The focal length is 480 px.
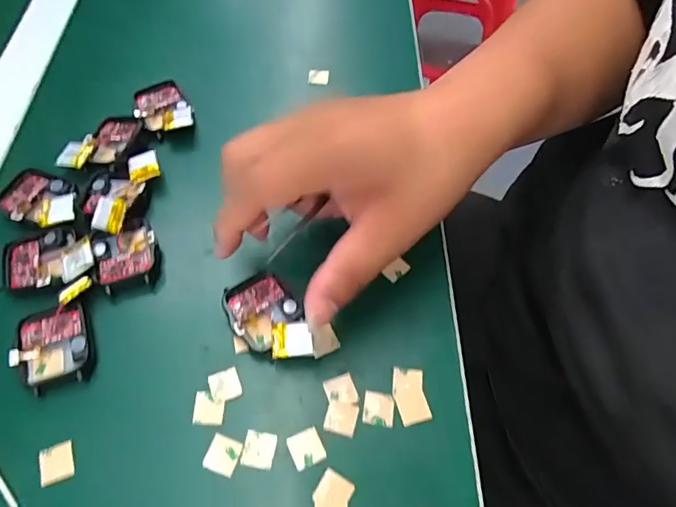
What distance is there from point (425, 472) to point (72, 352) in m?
0.19

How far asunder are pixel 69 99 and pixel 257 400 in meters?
0.49

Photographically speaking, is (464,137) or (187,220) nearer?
(464,137)

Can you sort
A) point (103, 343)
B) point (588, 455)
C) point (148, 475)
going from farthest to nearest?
1. point (588, 455)
2. point (103, 343)
3. point (148, 475)

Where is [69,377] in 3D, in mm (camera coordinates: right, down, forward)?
(-139, 64, 244)

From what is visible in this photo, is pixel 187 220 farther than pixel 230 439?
Yes

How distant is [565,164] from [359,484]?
0.982ft

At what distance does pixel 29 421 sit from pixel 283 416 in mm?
127

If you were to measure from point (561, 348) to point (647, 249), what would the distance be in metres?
0.07

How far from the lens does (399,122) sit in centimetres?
23.2

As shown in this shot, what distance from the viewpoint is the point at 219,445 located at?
0.24 meters

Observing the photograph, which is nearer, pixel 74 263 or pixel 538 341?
pixel 74 263

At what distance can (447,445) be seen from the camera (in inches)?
9.59

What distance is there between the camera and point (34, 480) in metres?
0.23

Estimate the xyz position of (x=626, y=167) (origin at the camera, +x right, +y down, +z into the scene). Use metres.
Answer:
(0.163, -0.049, 0.282)

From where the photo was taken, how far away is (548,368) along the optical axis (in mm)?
306

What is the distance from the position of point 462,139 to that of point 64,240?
23.8cm

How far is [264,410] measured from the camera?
0.809 ft

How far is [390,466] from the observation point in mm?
237

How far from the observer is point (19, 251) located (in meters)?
0.28

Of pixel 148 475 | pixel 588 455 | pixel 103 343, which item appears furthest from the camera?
pixel 588 455

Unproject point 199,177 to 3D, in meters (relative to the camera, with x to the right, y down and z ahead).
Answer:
(-0.097, -0.053, 0.336)

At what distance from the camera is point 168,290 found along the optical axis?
284 millimetres
